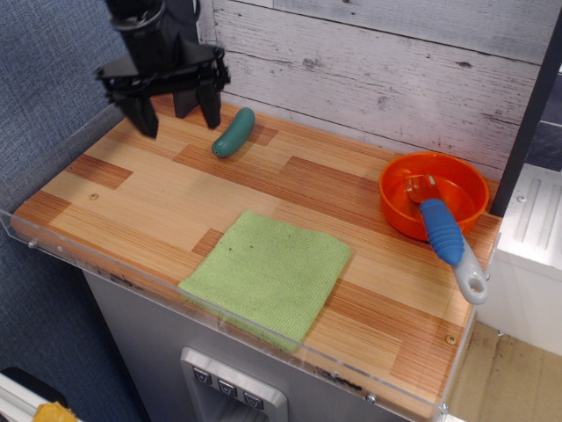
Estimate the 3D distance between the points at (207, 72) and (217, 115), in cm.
3.9
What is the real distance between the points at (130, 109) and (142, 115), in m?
0.012
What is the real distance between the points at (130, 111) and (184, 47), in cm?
6.7
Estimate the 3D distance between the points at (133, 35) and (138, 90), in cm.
6.5
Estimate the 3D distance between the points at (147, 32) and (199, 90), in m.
0.059
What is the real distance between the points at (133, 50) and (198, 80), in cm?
5.5
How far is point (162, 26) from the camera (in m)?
0.376
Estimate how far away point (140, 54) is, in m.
0.387
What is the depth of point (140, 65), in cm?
39.5
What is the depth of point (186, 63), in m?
0.402
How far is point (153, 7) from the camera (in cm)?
36.1
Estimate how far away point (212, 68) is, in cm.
41.1
